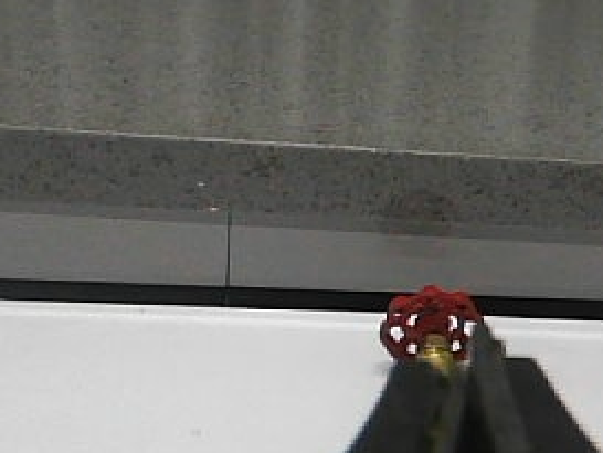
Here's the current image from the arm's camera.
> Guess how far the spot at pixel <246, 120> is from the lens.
0.590 m
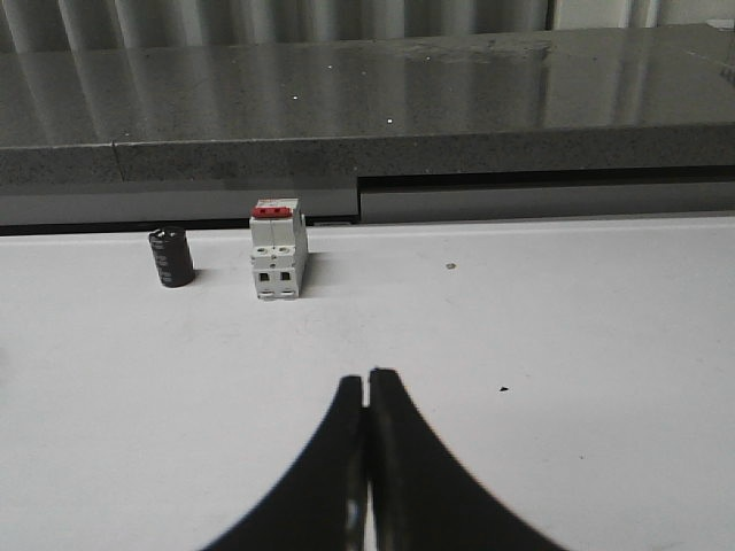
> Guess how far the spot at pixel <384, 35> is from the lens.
1.054 m
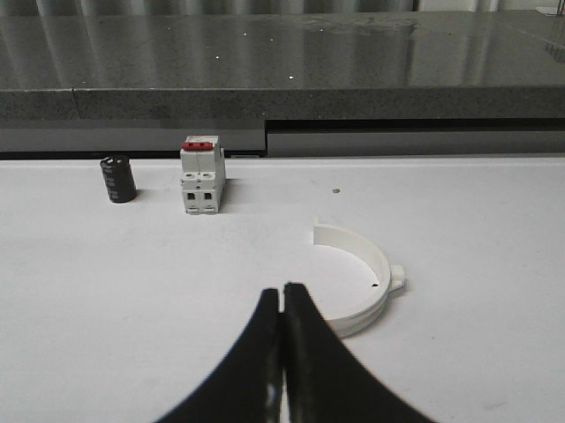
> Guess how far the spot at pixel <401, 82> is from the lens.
0.524 m
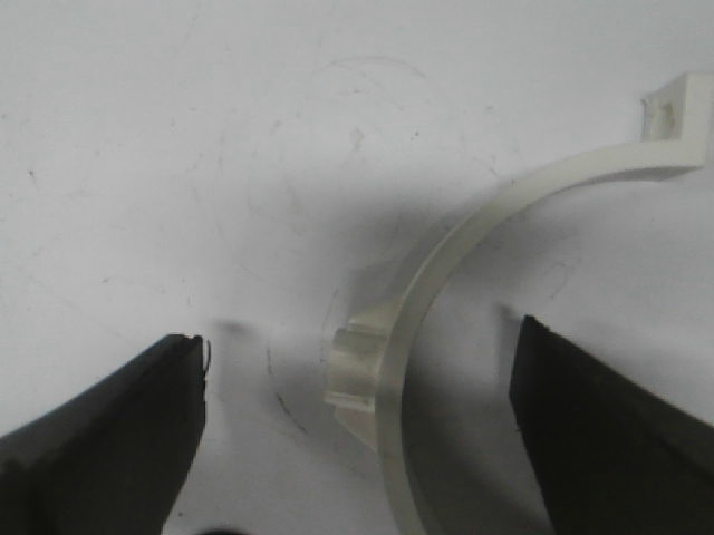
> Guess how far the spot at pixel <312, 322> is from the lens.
0.141 m
